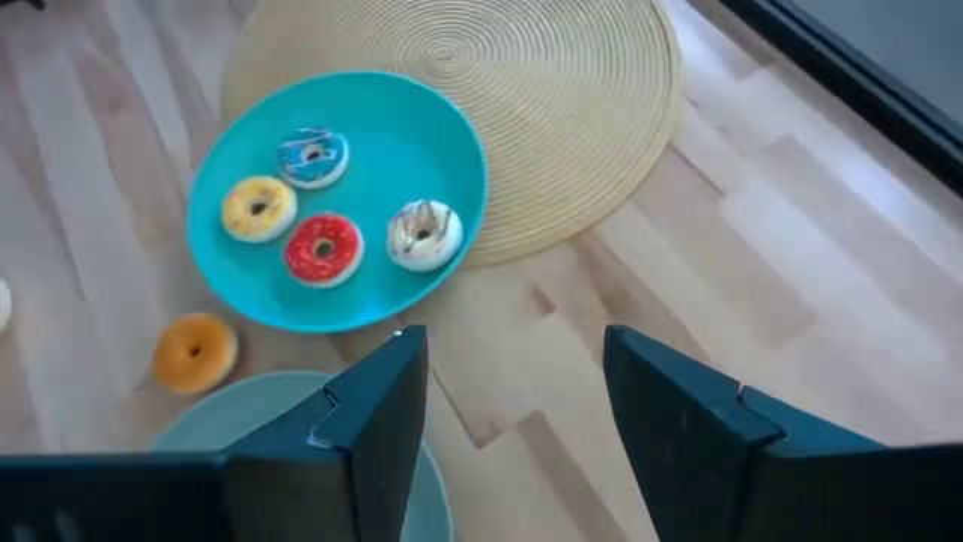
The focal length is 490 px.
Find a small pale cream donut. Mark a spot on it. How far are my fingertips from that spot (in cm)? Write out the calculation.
Where the fingertips would meet: at (527, 355), depth ≈ 10.9 cm
Small pale cream donut: at (426, 232), depth ≈ 30.8 cm
Ahead = object depth - fingertip depth = 30.8 - 10.9 = 19.9 cm
Right of the fingertips ≈ -4.4 cm
Down from the fingertips ≈ -4.3 cm
Distance = √(ahead² + right² + down²) = √(19.9² + (-4.4)² + (-4.3)²) = 20.8 cm
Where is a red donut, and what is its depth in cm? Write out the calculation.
Position in the image: (325, 246)
Opposite edges: (307, 285), (341, 217)
Size in pixels = √((341 - 307)² + (285 - 217)²) = 76 px
Physical size ≈ 4.8 cm
Distance from the camera = focal length × physical size / size in pixels = 490 × 4.8 / 76 = 30.9 cm
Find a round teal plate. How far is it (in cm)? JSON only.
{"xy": [407, 128], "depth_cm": 36.1}
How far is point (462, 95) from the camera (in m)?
0.382
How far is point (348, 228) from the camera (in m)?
0.317
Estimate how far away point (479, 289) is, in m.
0.321
